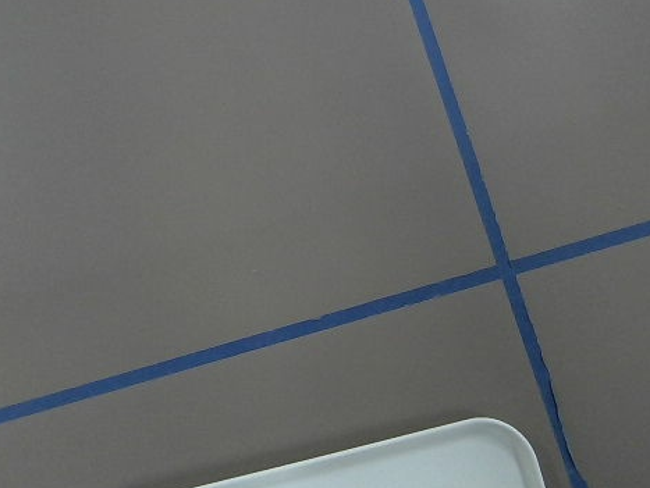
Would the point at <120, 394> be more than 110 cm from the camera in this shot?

nope

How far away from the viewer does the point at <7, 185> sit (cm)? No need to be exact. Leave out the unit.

47

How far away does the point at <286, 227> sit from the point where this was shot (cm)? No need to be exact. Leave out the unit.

46

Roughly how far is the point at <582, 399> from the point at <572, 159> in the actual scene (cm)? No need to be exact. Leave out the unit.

16

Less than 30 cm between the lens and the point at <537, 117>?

nope

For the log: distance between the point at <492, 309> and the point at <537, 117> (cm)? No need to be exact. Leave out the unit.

14

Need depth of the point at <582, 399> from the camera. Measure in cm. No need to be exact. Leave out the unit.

43

